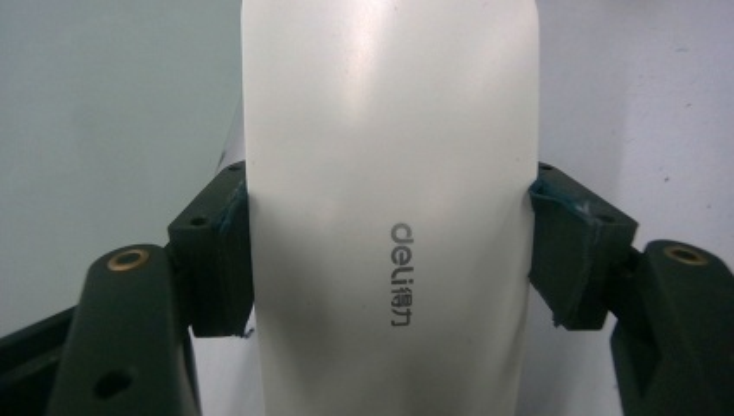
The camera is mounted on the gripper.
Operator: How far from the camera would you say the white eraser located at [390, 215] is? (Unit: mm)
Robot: 89 mm.
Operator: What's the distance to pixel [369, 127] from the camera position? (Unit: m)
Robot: 0.087 m.
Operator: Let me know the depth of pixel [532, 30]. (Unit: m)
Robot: 0.089 m.
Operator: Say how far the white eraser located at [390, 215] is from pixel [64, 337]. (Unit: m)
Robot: 0.067 m.
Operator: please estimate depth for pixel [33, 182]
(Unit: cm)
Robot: 21.7 cm.
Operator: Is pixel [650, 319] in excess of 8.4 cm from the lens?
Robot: No.
